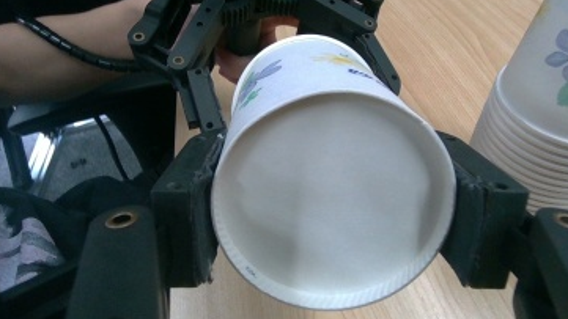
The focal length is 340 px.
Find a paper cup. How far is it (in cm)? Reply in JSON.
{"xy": [334, 184], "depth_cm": 7.4}
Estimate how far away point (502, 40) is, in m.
0.363
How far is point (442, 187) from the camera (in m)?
0.074
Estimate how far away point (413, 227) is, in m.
0.077
